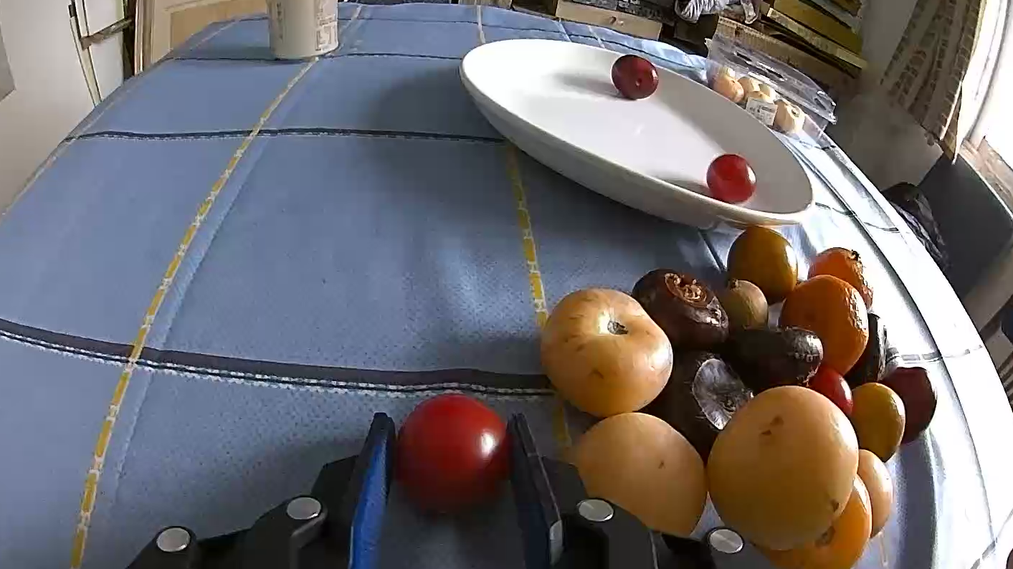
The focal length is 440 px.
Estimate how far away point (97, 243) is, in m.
0.17
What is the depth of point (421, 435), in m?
0.10
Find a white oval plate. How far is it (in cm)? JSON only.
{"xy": [550, 96], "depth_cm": 29.4}
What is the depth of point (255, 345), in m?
0.15
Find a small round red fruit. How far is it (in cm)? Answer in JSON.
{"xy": [450, 461], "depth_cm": 10.1}
